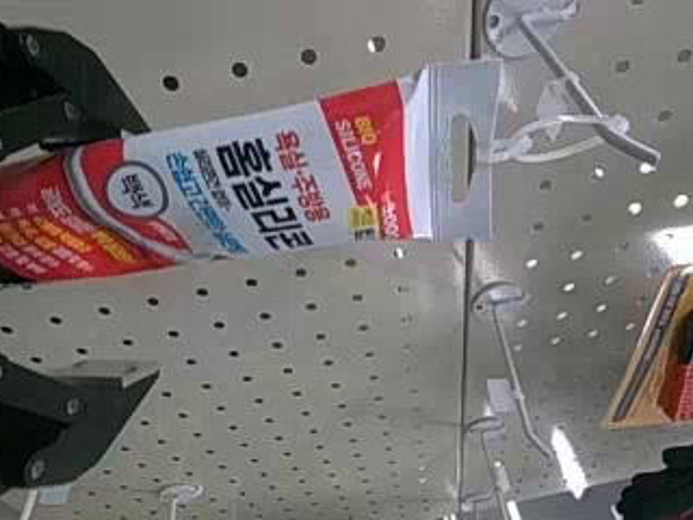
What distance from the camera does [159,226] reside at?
0.412ft

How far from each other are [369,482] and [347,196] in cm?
41.7

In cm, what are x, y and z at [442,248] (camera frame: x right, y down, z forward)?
(5.6, -0.7, 27.1)

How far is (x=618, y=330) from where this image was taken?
1.131ft

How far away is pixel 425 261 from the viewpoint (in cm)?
27.6

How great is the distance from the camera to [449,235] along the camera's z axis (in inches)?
5.58

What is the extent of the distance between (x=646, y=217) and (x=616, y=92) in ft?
0.302

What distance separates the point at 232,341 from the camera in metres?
0.301

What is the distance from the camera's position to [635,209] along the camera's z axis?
26.9 centimetres

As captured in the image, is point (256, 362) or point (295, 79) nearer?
point (295, 79)

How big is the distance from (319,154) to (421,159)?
0.027 m

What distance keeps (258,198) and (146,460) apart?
13.61 inches

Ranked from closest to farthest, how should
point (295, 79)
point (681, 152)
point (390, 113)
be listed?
point (390, 113) → point (295, 79) → point (681, 152)

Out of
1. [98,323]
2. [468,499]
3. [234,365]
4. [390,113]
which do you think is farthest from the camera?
[468,499]

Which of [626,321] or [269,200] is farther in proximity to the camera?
[626,321]

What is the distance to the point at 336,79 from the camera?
0.201 meters

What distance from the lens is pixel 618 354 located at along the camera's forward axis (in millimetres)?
367

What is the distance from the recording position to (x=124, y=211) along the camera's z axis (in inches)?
4.74

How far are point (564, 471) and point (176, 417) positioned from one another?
42.1cm

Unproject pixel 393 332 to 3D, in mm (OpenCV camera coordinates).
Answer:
(31, 49, 315)

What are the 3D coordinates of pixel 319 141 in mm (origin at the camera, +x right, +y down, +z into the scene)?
(-6, -29, 114)

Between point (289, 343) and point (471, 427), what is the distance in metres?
0.206
